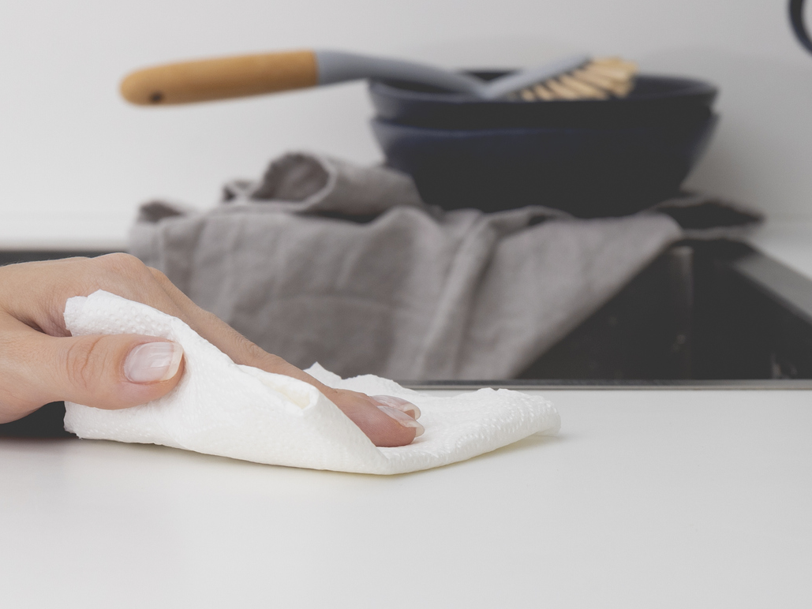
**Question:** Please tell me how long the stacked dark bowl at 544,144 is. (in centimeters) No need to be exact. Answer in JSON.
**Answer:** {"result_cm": 17}

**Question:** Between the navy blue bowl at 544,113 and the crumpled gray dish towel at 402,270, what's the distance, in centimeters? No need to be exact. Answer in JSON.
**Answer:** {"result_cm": 11}

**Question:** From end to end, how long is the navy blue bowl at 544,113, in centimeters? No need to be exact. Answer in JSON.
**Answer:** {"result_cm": 18}

